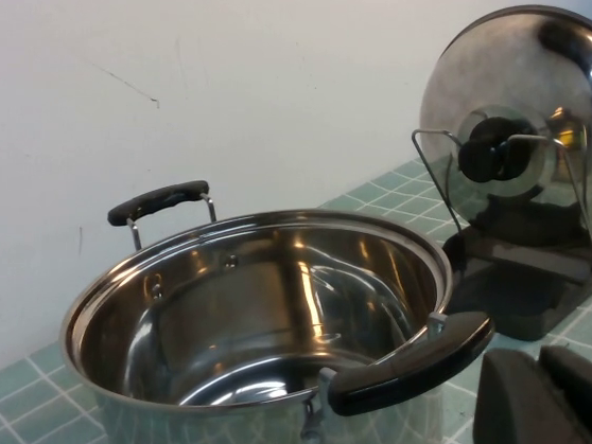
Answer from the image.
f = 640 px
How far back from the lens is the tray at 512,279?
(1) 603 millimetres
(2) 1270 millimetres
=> (1)
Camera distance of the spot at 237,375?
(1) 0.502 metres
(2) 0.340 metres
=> (1)
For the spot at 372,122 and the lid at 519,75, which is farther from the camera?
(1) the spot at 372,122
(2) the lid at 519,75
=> (1)
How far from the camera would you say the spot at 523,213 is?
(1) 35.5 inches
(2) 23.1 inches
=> (2)
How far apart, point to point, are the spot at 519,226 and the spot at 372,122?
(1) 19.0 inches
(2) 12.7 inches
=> (2)
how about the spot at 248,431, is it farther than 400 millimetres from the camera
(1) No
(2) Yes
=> (1)
